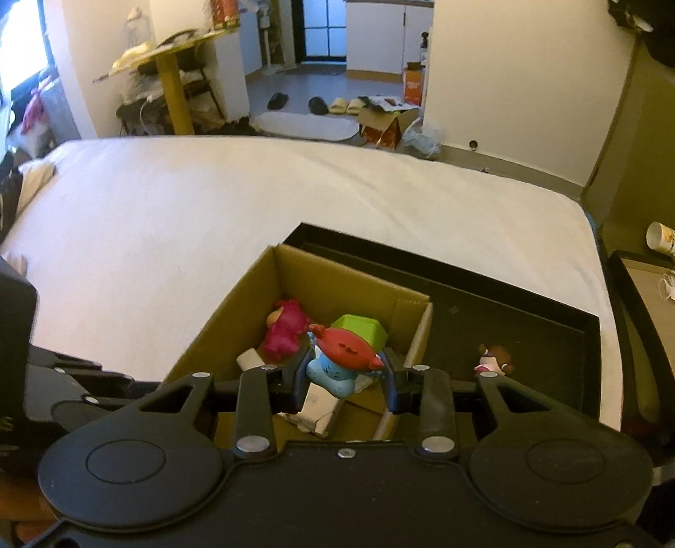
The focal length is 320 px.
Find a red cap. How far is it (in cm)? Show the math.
Position in the image: (342, 358)
Endpoints: (314, 333), (380, 366)
Size in pixels = √((380 - 314)² + (366 - 333)²) = 74 px
True size ≈ 2.7 cm
Depth = focal length · true size / size in pixels = 320 · 2.7 / 74 = 11.7 cm
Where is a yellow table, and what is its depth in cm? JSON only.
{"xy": [169, 72], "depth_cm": 77.9}
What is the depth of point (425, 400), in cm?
7.5
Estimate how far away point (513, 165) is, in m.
1.318
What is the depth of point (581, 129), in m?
1.036
